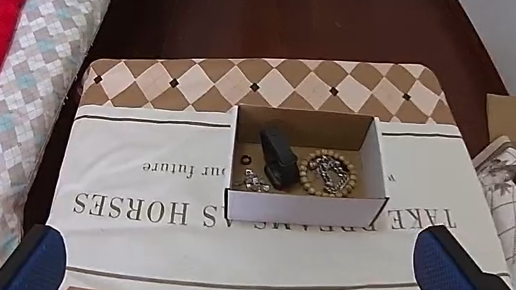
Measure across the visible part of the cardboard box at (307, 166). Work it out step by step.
Physical size ≈ 14.2 cm
Edges: (304, 224), (311, 111)
Size in the image = √((311 − 304)² + (224 − 111)²) = 113 px
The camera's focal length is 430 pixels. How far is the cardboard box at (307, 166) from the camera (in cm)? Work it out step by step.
Distance from the camera = focal length × physical size / size in the image = 430 × 14.2 / 113 = 54.0 cm
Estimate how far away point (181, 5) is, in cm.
154.5
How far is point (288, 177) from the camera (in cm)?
51.2
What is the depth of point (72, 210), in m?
0.491
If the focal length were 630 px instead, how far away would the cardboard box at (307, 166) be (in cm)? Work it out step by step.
Distance from the camera = focal length × physical size / size in the image = 630 × 14.2 / 113 = 79.2 cm
